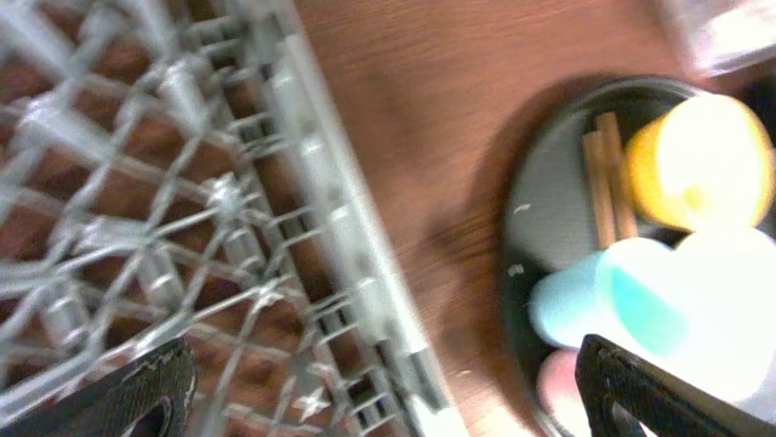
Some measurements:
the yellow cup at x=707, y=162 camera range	37.5 centimeters
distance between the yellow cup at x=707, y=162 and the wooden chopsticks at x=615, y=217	11.8 centimeters
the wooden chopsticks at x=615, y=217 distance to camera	35.4 centimeters
